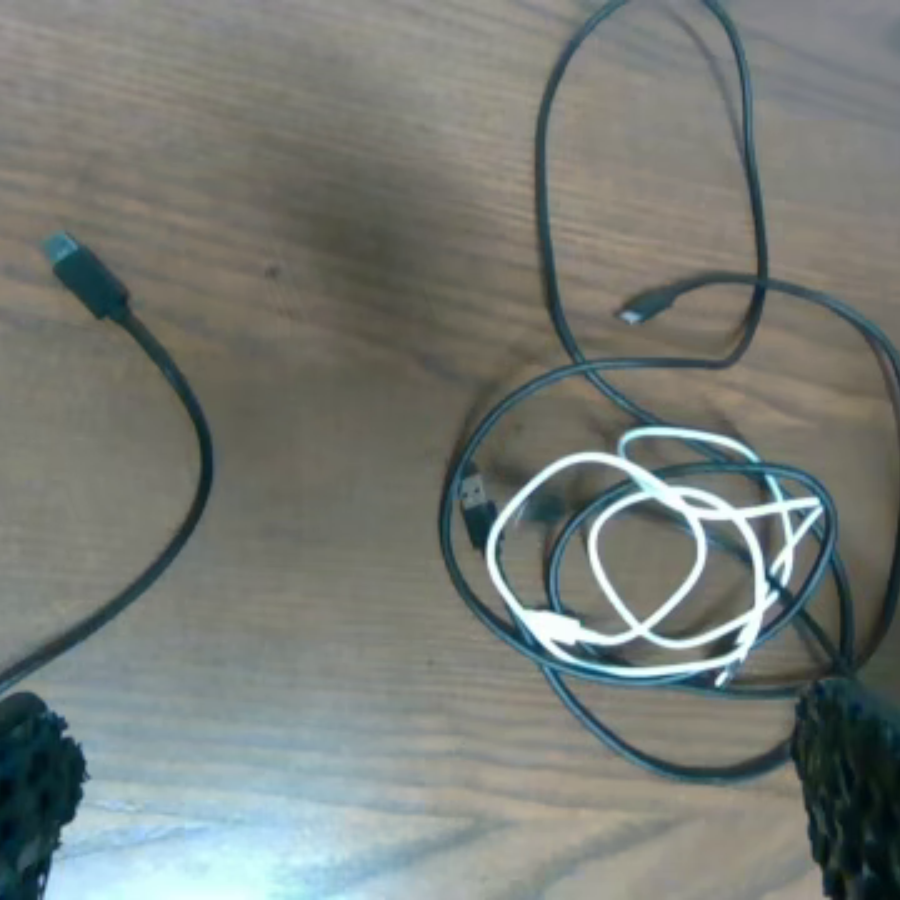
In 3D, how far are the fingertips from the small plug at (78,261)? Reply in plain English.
About 11.3 inches straight-line.
